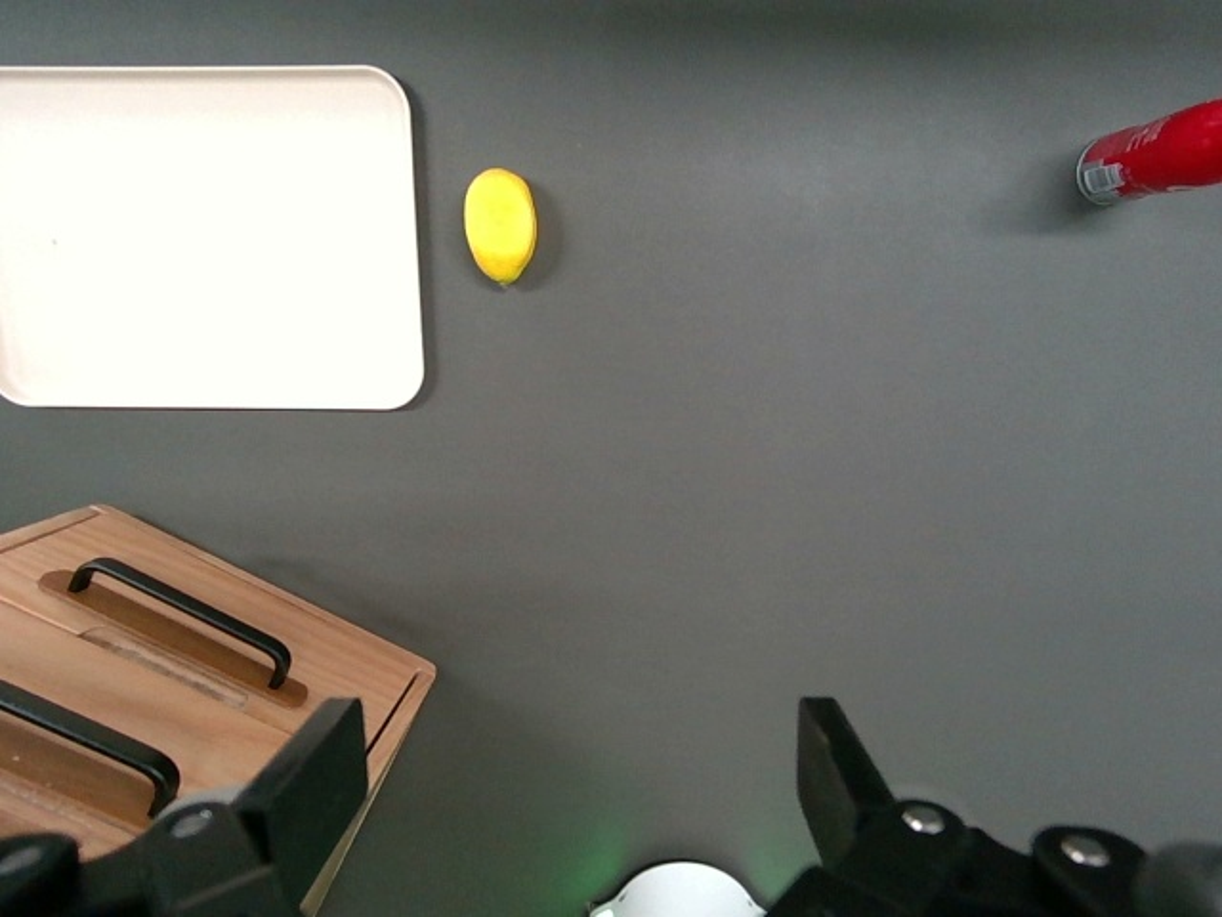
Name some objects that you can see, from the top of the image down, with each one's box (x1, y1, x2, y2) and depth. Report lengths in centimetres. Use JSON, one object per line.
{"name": "white tray", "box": [0, 67, 424, 409], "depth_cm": 60.3}
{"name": "red can", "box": [1077, 99, 1222, 204], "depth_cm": 45.3}
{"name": "yellow lemon", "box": [464, 168, 537, 285], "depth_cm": 56.0}
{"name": "wooden drawer box", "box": [0, 506, 435, 858], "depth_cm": 54.3}

